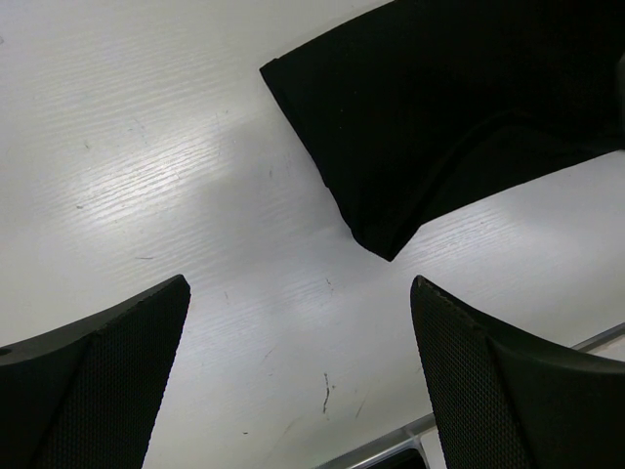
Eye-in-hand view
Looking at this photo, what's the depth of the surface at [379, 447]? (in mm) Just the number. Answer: 366
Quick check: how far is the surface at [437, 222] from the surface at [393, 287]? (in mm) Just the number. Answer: 68
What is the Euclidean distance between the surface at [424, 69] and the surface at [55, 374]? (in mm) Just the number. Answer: 301
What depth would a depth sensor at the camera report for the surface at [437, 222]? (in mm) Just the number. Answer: 330
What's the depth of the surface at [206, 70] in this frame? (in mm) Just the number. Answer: 271
